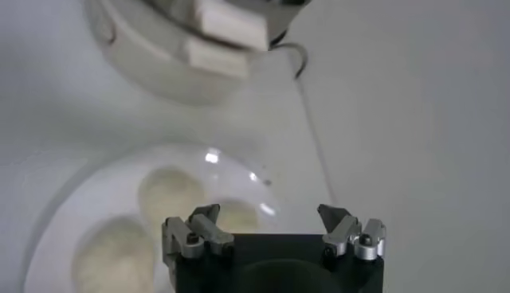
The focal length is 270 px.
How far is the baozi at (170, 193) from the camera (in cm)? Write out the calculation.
Real span ≈ 8.2 cm
Edge pixels: (142, 215), (192, 176)
Span in pixels = √((192 - 142)² + (215 - 176)²) = 63 px
Depth = focal length × real span / span in pixels = 270 × 8.2 / 63 = 35.1 cm
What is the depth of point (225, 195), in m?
0.40
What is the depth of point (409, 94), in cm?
43.9
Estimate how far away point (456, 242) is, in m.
0.38
